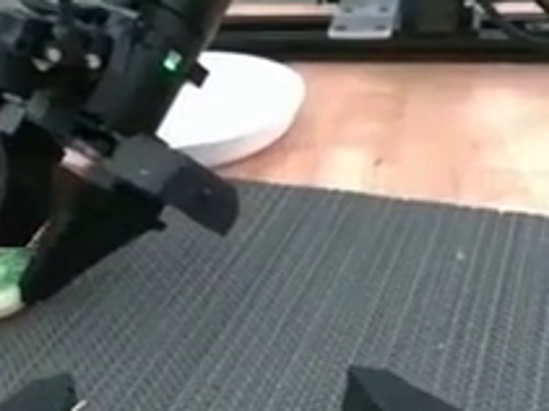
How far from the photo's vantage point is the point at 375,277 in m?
0.424

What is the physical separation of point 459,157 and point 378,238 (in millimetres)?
115

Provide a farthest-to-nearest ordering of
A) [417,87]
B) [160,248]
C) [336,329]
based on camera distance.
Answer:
1. [417,87]
2. [160,248]
3. [336,329]

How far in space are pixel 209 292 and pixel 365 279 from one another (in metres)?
0.076

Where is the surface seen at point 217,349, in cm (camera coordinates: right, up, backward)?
(-2.6, -6.4, -37.2)

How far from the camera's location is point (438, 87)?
2.152ft

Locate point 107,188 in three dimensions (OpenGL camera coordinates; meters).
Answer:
(-0.076, 0.008, -0.376)

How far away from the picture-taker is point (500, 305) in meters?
0.403

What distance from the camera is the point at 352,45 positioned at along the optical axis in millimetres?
719

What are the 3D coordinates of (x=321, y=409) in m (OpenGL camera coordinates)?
(0.017, -0.081, -0.337)

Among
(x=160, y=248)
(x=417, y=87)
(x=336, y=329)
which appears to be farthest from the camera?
(x=417, y=87)

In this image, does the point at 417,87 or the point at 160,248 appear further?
the point at 417,87

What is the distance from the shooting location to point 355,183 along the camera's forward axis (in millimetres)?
517

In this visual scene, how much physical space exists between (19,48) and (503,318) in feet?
0.794

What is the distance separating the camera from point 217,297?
1.341 ft

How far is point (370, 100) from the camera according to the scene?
64.0cm

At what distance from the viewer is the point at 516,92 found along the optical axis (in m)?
0.644

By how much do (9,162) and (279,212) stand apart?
0.157 metres

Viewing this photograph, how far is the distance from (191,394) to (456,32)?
460 mm

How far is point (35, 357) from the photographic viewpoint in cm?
36.7

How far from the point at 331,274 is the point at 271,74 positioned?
24.5cm

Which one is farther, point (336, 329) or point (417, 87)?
point (417, 87)
